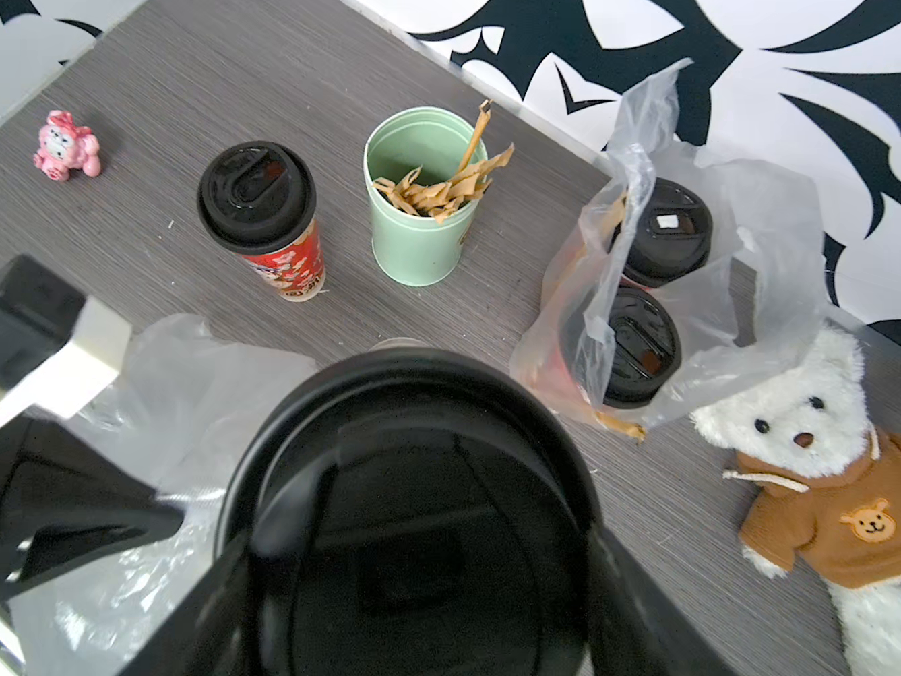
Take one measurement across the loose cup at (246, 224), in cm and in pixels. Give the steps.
True size ≈ 8.1 cm
Opposite edges: (207, 229), (315, 217)
Size in the image = √((315 - 207)² + (229 - 217)²) = 109 px
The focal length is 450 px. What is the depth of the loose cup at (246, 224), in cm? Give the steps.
Depth = focal length × true size / size in the image = 450 × 8.1 / 109 = 33.4 cm
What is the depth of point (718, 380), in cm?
25.4
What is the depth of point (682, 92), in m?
0.490
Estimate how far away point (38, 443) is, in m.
0.205
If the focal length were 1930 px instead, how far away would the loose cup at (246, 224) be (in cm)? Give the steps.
Depth = focal length × true size / size in the image = 1930 × 8.1 / 109 = 143.4 cm
